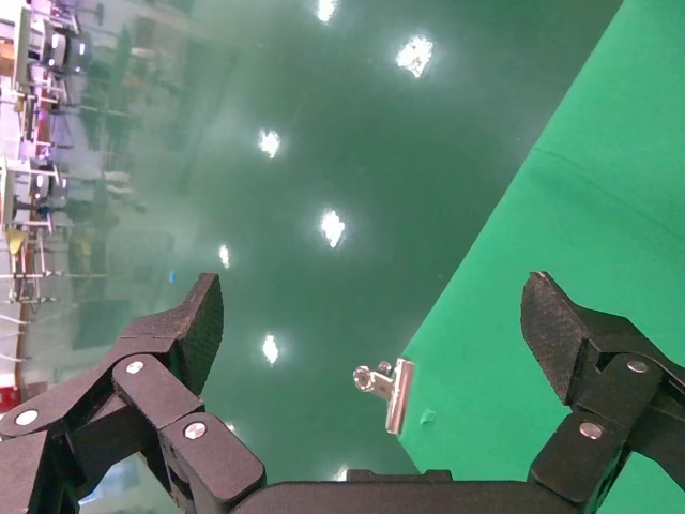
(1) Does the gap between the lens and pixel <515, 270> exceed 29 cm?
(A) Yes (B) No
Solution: (A)
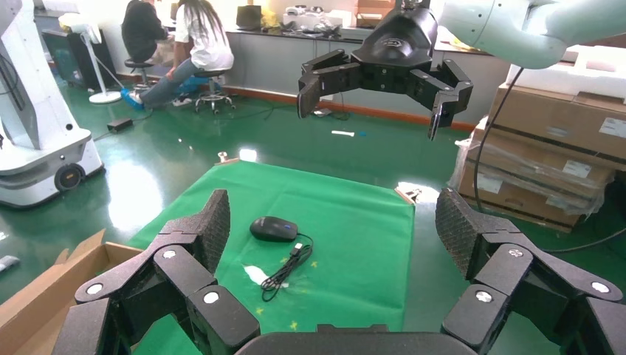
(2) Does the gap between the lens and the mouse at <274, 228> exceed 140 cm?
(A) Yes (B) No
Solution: (B)
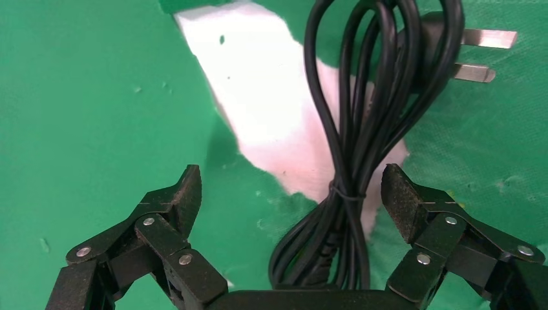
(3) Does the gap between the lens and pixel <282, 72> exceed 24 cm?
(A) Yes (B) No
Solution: (B)
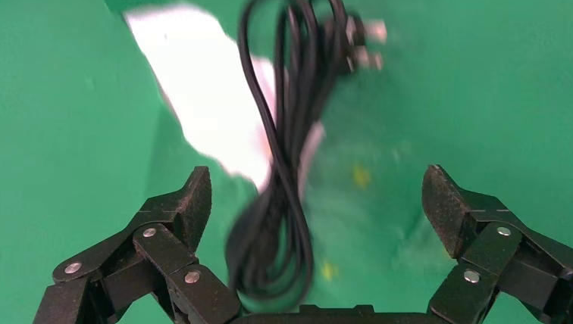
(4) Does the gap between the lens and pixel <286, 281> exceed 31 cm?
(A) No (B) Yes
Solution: (A)
